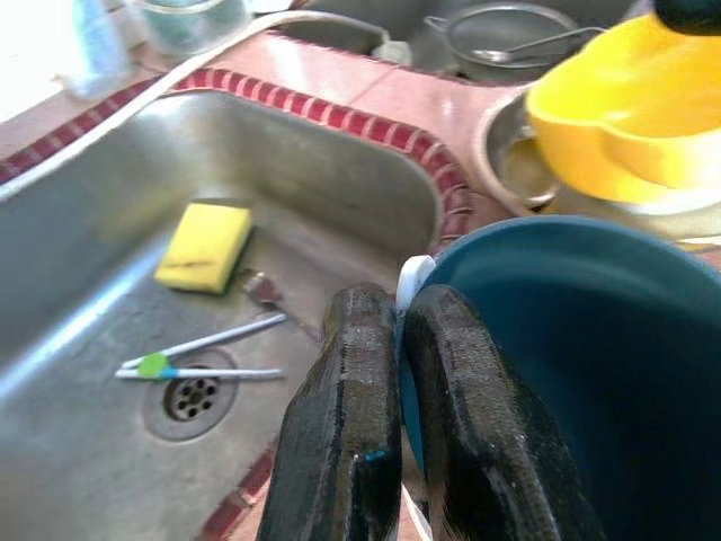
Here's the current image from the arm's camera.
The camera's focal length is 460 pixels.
Tell me how far into the scene pixel x=273, y=292 sits, measured from the camera.
43.8 cm.
Tell me how far into the scene pixel x=180, y=136 sits, measured from the camera.
42.8 cm.
Tell me how far into the scene pixel x=100, y=129 sits, measured from the camera.
37.8 cm.
Tell me how far into the scene pixel x=611, y=200 sits, measured from the camera.
19.8 cm.
Tell me how far into the scene pixel x=64, y=431 sits, measured from the camera.
37.8 cm.
Tell me how far into the scene pixel x=281, y=265 sits, measured from the camera.
45.6 cm.
camera to pixel x=312, y=201 distance pls
42.8 cm.
